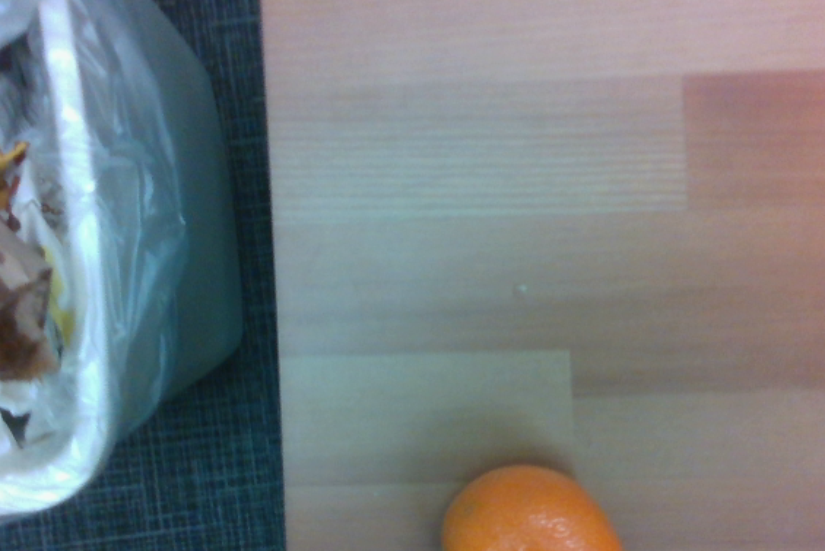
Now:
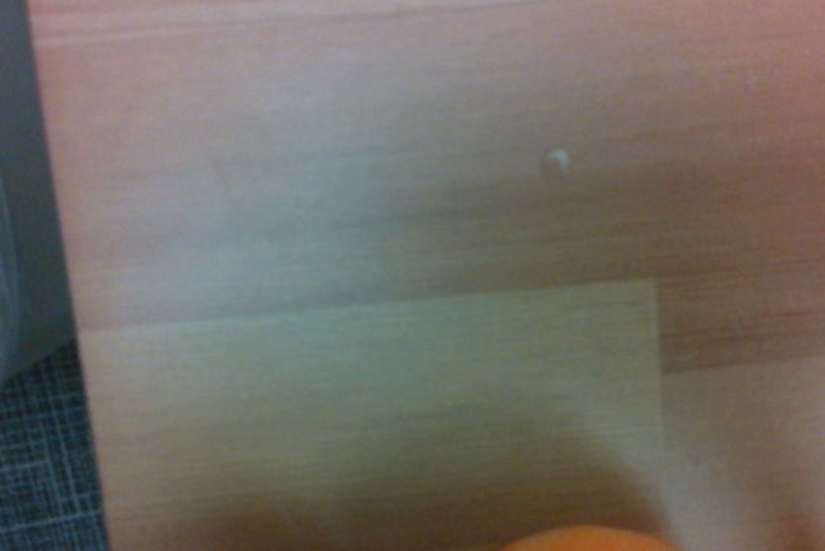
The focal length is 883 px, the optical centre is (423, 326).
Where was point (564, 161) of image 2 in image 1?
[524, 290]
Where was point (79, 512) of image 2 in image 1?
[165, 526]
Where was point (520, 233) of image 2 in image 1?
[501, 323]
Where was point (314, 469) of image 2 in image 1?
[391, 437]
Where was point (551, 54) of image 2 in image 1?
[520, 237]
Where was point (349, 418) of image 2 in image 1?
[410, 411]
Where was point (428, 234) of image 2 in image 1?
[455, 321]
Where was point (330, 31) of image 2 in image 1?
[413, 221]
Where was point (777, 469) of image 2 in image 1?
[630, 452]
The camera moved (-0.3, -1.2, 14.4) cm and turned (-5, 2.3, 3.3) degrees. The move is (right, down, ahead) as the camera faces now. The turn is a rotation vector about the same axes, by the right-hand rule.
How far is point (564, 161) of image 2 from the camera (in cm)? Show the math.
In image 1: (524, 290)
Lens distortion: small
Without the rotation = (524, 290) rotated by (5, -2.3, -3.3) degrees = (484, 208)
Shift in x = 484 - 564 = -80 px
Pixels from centre = 484 - 423 = 61 px
Depth = (focal length * move right - pixels from centre * move ahead) / shift = (883 * (-0.3) - 61 * 14.4) / (-80) = (-264.9 - 878.4) / (-80) = -1143.3 / (-80) = 14.3 cm
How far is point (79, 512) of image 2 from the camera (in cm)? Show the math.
In image 1: (165, 526)
Lens distortion: small
Without the rotation = (165, 526) rotated by (5, -2.3, -3.3) degrees = (140, 464)
Shift in x = 140 - 79 = 61 px
Pixels from centre = 140 - 423 = -283 px
Depth = (focal length * move right - pixels from centre * move ahead) / shift = (883 * (-0.3) - (-283) * 14.4) / 61 = (-264.9 - (-4075.2)) / 61 = 3810.3 / 61 = 62.5 cm
